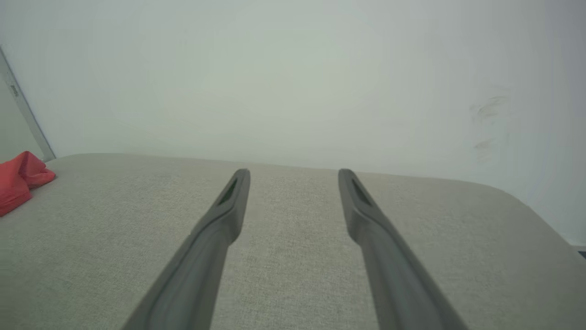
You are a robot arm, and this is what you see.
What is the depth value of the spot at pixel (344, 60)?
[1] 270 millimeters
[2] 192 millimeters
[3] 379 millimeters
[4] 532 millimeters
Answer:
[4]
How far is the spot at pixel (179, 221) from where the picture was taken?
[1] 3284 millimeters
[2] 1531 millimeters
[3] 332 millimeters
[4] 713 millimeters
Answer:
[3]
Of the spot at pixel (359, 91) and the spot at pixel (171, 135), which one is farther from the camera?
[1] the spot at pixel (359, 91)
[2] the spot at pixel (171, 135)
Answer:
[2]
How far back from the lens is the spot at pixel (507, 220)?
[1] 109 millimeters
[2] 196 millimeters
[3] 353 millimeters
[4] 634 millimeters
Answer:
[3]
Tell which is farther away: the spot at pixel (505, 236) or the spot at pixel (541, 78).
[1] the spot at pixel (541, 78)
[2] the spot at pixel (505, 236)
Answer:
[1]
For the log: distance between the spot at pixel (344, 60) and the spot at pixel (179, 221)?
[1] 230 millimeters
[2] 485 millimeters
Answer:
[2]
